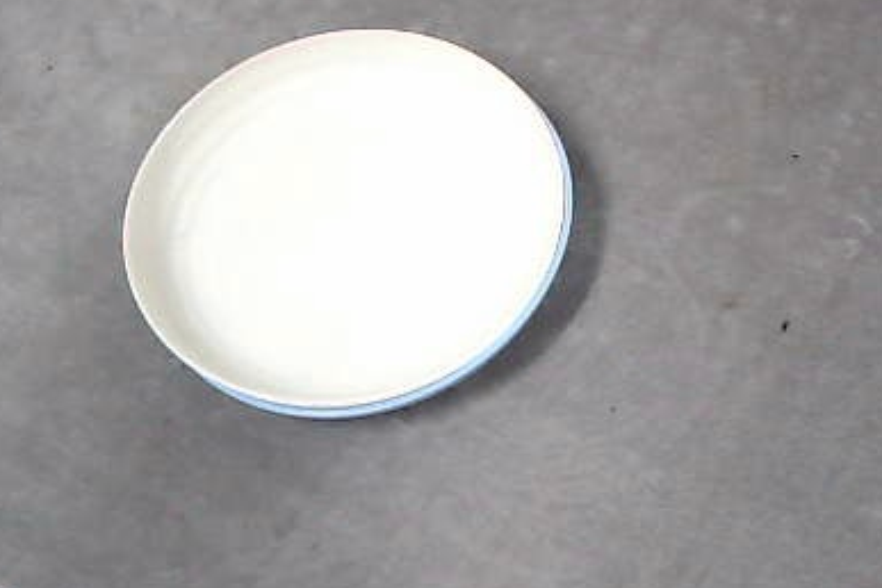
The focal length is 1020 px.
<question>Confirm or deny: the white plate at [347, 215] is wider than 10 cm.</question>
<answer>yes</answer>
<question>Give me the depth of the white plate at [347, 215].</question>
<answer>Approximately 48.7 cm.</answer>
